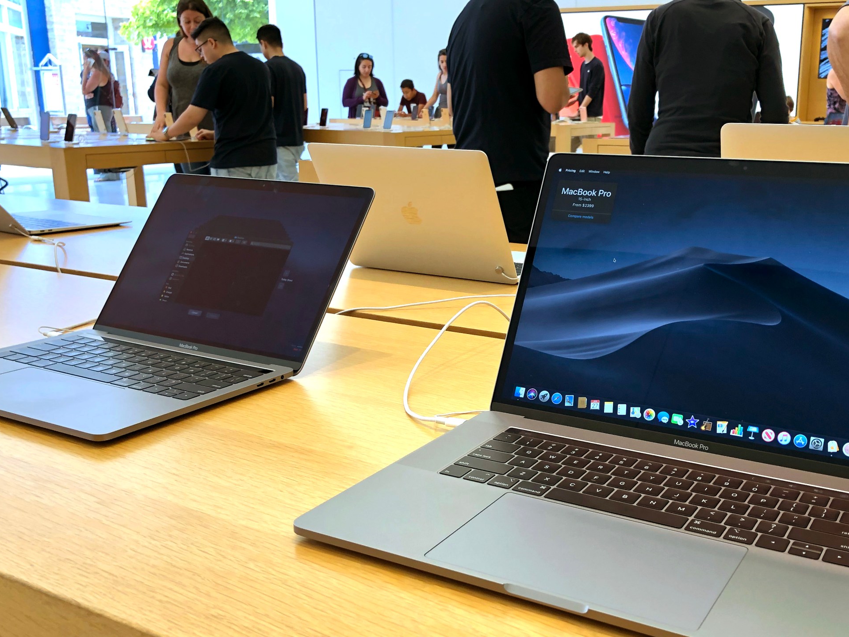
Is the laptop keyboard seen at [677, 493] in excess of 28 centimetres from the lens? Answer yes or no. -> Yes.
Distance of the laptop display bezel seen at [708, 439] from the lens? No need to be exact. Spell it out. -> Seventy-six centimetres.
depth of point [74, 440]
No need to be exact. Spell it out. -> Eighty-three centimetres.
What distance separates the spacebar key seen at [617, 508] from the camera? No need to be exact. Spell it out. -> Sixty-nine centimetres.
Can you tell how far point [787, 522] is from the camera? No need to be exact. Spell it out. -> Sixty-seven centimetres.
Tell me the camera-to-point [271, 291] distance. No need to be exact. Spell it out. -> Ninety-eight centimetres.
